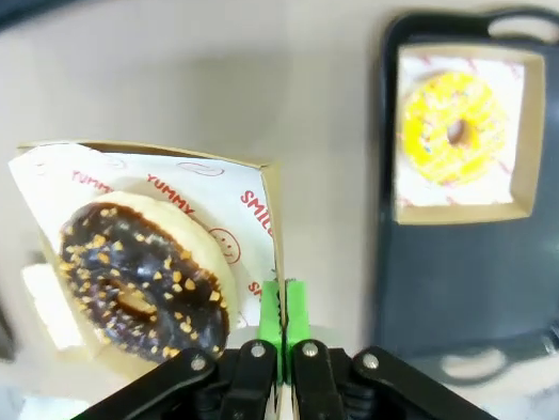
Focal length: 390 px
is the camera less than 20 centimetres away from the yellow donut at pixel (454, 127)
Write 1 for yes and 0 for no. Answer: 0
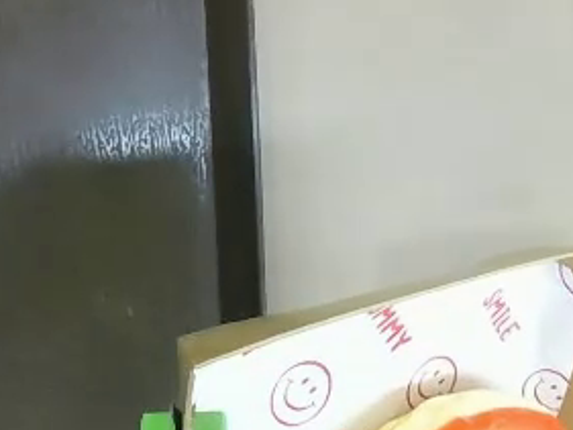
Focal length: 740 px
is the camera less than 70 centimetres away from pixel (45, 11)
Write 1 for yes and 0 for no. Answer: 1
